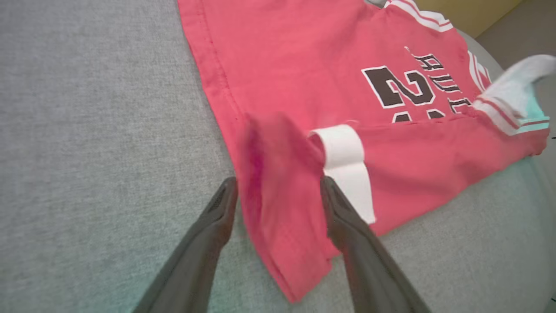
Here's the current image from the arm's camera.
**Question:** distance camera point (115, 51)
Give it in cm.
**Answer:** 13.2 cm

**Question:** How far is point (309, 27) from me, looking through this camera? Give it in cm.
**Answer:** 19.5 cm

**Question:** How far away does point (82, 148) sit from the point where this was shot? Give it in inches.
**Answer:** 4.1 in

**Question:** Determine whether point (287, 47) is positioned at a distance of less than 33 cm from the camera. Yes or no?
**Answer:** Yes

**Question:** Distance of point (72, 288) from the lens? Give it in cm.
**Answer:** 8.5 cm

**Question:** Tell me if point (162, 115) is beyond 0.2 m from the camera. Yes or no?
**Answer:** No

